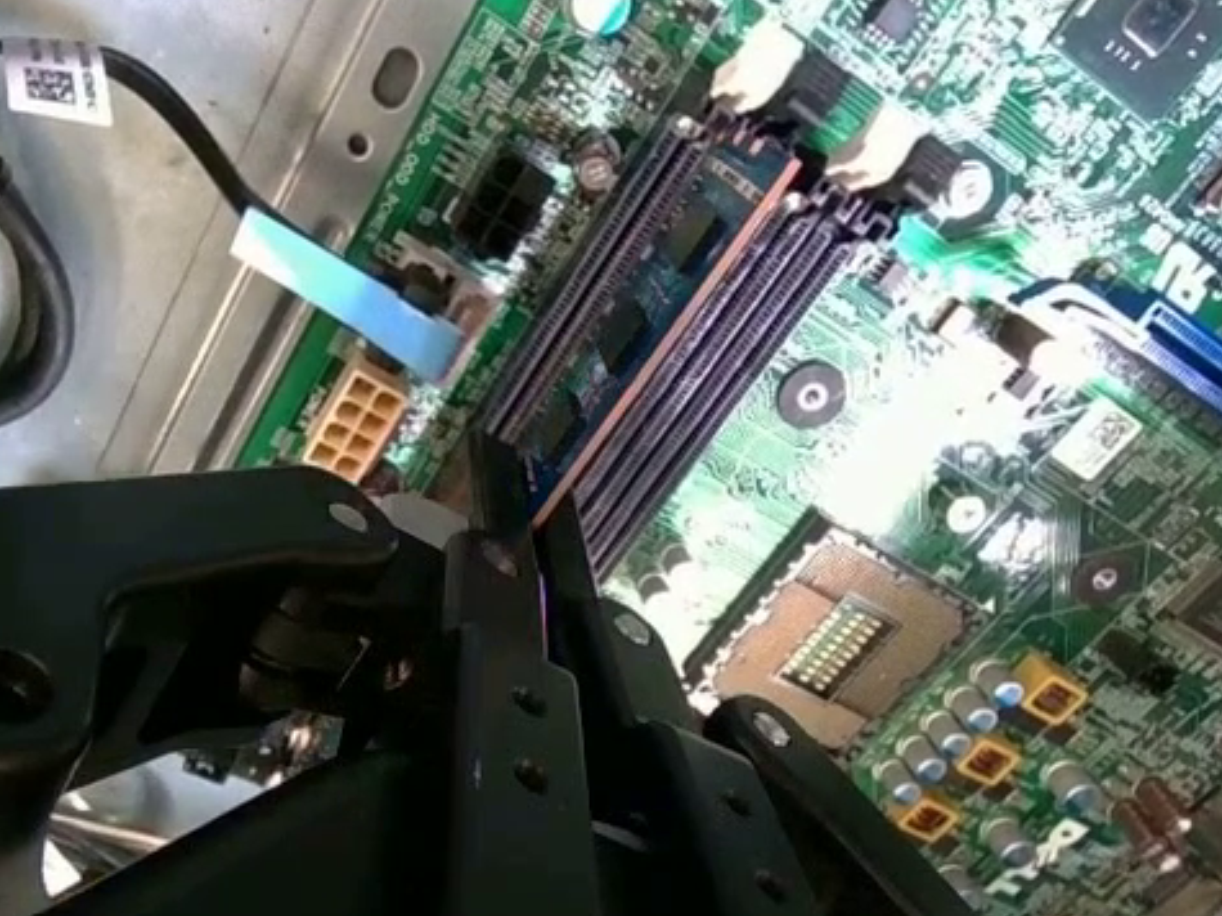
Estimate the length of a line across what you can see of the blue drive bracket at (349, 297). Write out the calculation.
True span ≈ 3.5 cm
Endpoints: (240, 232), (451, 359)
Apparent span = sqrt((451 - 240)^2 + (359 - 232)^2) = 246 px
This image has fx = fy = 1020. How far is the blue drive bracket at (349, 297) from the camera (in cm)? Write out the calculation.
Depth = focal length * true span / apparent span = 1020 * 3.5 / 246 = 14.5 cm
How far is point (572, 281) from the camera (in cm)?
15.6
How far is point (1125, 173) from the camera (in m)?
0.159
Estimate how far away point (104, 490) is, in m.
0.096
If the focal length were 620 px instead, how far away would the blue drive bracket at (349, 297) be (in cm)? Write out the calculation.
Depth = focal length * true span / apparent span = 620 * 3.5 / 246 = 8.8 cm
